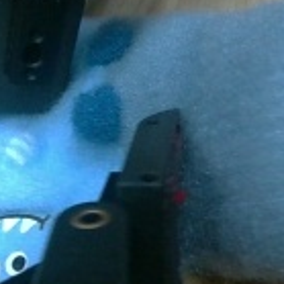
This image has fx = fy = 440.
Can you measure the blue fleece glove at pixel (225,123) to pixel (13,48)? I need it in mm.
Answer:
57 mm
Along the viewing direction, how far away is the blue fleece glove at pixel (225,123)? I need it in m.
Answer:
0.090 m
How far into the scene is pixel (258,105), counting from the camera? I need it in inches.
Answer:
3.4 in
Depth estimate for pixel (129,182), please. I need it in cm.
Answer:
7.3 cm
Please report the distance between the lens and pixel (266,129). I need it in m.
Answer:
0.083 m
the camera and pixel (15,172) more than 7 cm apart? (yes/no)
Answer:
yes
